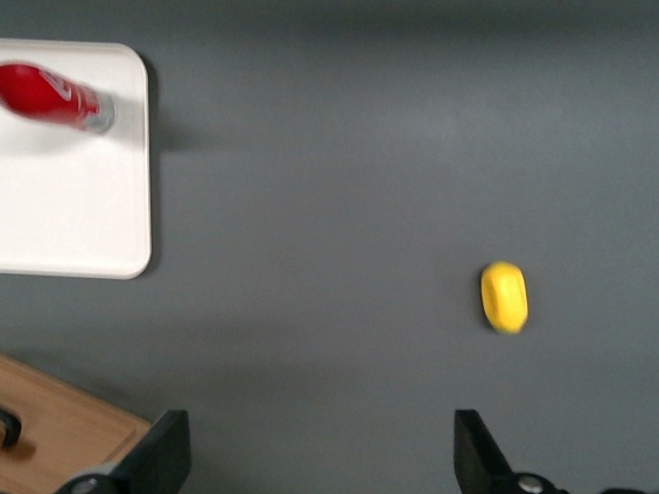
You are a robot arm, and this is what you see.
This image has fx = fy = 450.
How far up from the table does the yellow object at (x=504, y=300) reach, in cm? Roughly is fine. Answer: 4
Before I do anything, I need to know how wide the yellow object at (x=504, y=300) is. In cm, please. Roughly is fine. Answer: 5
